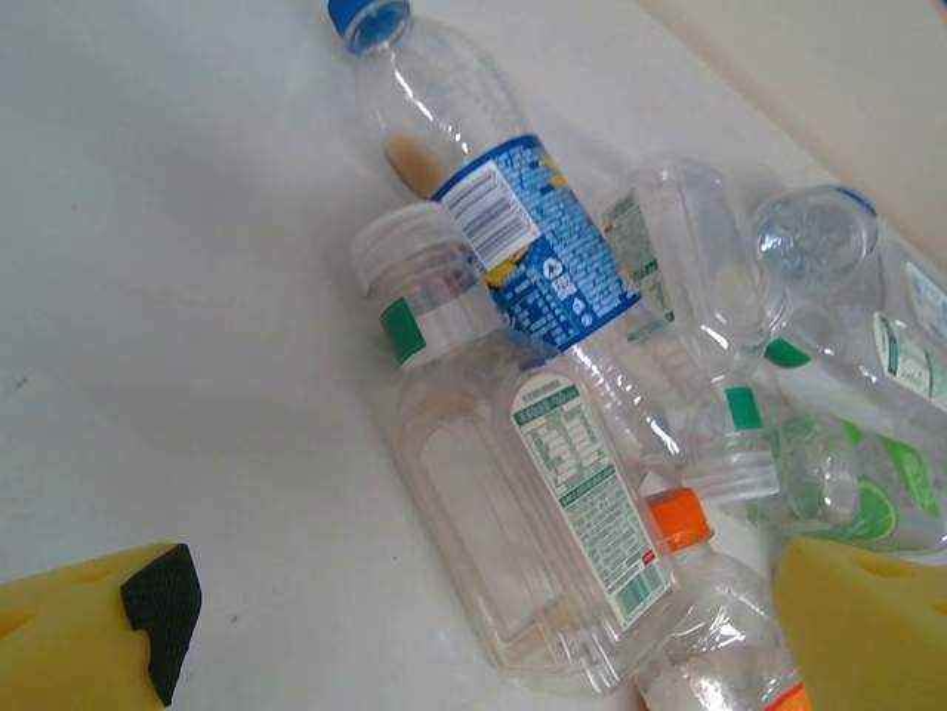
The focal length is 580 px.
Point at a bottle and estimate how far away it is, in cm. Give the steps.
Position in the image: (446, 117)
Edges: (474, 254), (569, 189)
Size in pixels = sqrt((569 - 474)^2 + (254 - 189)^2) = 115 px
True size ≈ 4.3 cm
Depth = focal length * true size / size in pixels = 580 * 4.3 / 115 = 21.7 cm
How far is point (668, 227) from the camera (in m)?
0.266
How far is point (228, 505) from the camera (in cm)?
17.5
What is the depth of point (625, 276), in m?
0.220
